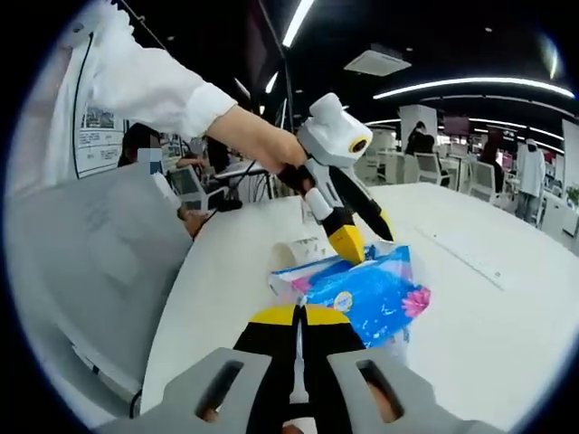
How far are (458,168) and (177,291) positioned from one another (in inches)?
146.19

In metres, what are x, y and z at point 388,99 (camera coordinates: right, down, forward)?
(2.632, -3.531, 4.293)

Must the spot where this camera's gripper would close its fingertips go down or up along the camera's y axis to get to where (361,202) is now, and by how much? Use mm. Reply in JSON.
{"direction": "up", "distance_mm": 81}

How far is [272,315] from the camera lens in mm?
93

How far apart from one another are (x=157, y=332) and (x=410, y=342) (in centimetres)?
35.1

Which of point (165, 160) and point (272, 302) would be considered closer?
point (272, 302)

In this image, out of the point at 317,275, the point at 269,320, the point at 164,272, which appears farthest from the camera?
the point at 164,272

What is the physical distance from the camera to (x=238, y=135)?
0.810 ft

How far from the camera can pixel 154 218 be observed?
351 millimetres

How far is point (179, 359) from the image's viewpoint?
0.520 feet

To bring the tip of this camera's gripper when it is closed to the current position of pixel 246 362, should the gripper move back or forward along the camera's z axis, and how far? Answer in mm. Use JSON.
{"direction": "back", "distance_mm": 76}

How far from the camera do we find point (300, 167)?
215mm

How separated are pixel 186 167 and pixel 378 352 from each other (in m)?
2.04

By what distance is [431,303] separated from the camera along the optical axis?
21.6cm

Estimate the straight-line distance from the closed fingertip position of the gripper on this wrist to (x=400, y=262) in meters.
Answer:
0.09

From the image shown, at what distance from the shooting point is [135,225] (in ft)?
0.91

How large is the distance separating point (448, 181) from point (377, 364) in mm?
3204

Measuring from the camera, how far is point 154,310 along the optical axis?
0.24 meters

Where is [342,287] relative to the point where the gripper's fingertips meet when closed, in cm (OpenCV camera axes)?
(2.2, -0.5, 0.7)

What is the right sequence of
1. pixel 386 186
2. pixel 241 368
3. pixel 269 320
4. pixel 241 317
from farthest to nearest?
1. pixel 386 186
2. pixel 241 317
3. pixel 269 320
4. pixel 241 368

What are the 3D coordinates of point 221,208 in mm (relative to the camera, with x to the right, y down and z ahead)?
(-301, -45, 704)

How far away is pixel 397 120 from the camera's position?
4.54 m

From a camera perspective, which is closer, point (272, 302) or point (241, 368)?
point (241, 368)

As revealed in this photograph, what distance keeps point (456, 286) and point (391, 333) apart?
217mm

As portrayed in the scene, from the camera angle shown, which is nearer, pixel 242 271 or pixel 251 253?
pixel 242 271

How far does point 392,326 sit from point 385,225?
155mm

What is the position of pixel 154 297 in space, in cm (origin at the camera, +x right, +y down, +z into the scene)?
(-26.9, 14.6, 25.9)
